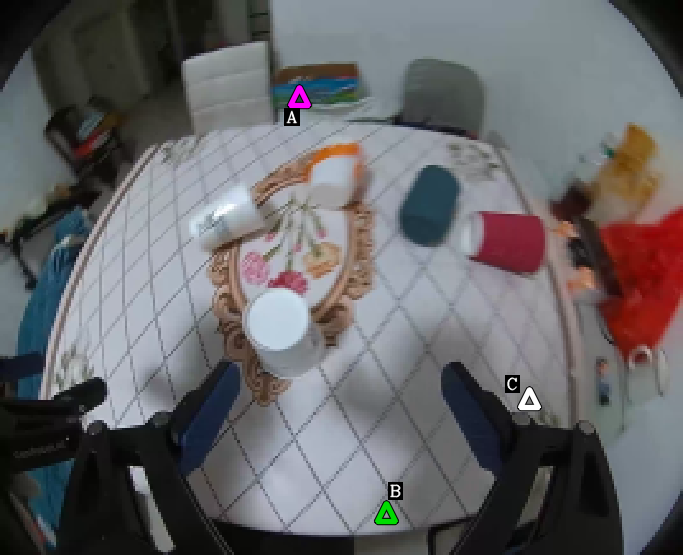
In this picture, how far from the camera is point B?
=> 21.8 centimeters
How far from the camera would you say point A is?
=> 81.1 centimeters
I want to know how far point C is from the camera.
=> 27.6 centimeters
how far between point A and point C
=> 112.8 centimeters
